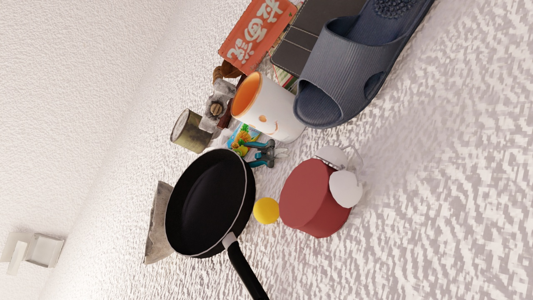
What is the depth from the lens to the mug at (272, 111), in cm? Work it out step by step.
Edges: (237, 90), (305, 127)
True size across the line of sight ≈ 12.8 cm
Size in the image = sqrt((305 - 237)^2 + (127 - 90)^2) = 77 px
Focal length ≈ 380 px
Distance = focal length * true size / size in the image = 380 * 12.8 / 77 = 63.2 cm
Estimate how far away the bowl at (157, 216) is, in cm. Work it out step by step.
Edges: (163, 181), (153, 263)
True size across the line of sight ≈ 17.8 cm
Size in the image = sqrt((163 - 153)^2 + (263 - 181)^2) = 83 px
Distance = focal length * true size / size in the image = 380 * 17.8 / 83 = 81.5 cm
